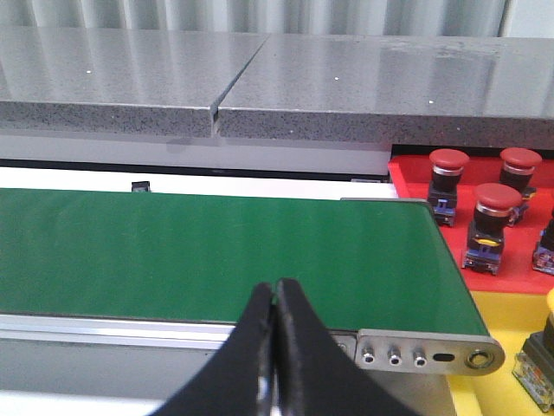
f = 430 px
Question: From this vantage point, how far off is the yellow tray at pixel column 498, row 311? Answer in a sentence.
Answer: It's roughly 12.9 inches from the lens.

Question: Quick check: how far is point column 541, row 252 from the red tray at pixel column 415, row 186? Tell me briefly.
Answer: approx 6.9 inches

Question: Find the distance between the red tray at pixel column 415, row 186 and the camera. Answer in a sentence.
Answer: That's 21.1 inches.

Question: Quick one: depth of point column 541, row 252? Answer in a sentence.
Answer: It's about 15.1 inches away.

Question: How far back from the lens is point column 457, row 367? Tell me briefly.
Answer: About 9.6 inches from the camera.

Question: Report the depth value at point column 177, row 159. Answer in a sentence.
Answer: It's 22.5 inches away.

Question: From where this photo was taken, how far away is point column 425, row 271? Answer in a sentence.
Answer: It's 11.3 inches away.

